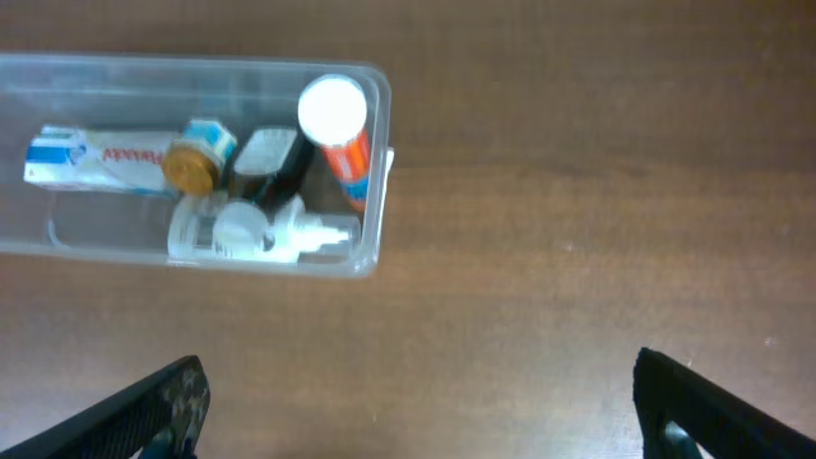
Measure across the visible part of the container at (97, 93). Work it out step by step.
Actual span ≈ 14.8 cm
Opposite edges: (189, 266), (198, 58)
Span in the image = √((198 − 189)² + (266 − 58)²) = 208 px
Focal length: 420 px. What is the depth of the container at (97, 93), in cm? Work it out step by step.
Depth = focal length × actual span / span in the image = 420 × 14.8 / 208 = 29.9 cm
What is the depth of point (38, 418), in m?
0.32
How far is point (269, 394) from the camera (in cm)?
31.2
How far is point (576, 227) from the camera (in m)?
0.33
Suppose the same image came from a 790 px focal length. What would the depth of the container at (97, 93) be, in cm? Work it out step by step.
Depth = focal length × actual span / span in the image = 790 × 14.8 / 208 = 56.2 cm
